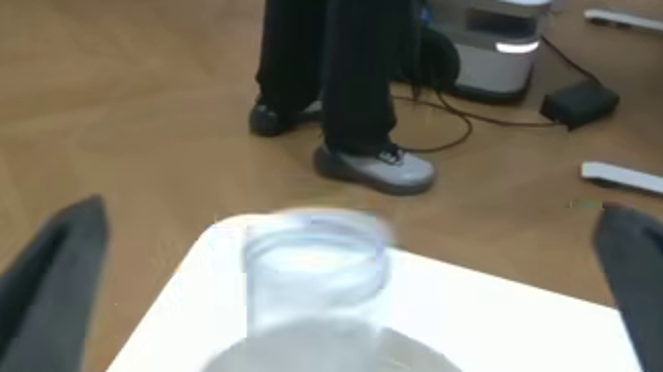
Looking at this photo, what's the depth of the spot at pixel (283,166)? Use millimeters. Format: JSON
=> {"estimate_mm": 1532}
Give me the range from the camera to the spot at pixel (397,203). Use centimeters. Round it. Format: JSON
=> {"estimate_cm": 146}
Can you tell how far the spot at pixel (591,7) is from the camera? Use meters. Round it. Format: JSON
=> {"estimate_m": 2.44}
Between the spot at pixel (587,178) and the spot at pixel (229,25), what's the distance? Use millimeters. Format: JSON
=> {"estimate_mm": 1152}
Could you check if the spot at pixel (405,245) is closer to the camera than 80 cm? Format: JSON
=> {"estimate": false}
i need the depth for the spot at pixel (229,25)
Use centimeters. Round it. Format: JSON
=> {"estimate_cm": 208}
